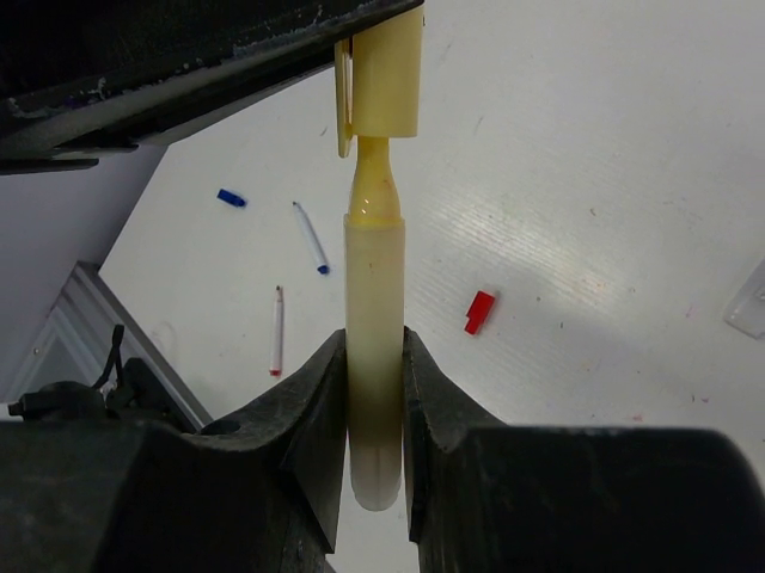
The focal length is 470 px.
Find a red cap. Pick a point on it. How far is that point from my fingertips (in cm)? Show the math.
Where the fingertips would meet: at (374, 342), depth ≈ 14.9 cm
Red cap: at (482, 305), depth ≈ 36.4 cm
Forward = object depth - fingertip depth = 36.4 - 14.9 = 21.5 cm
Right of the fingertips ≈ 7.6 cm
Down from the fingertips ≈ -0.2 cm
Total distance = √(forward² + right² + down²) = √(21.5² + 7.6² + (-0.2)²) = 22.8 cm
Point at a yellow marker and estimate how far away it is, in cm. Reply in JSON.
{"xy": [384, 92], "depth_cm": 9.7}
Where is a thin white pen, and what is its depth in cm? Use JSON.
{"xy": [304, 221], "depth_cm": 47.3}
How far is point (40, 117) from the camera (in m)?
0.07
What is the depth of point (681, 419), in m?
0.30
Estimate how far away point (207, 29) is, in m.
0.08
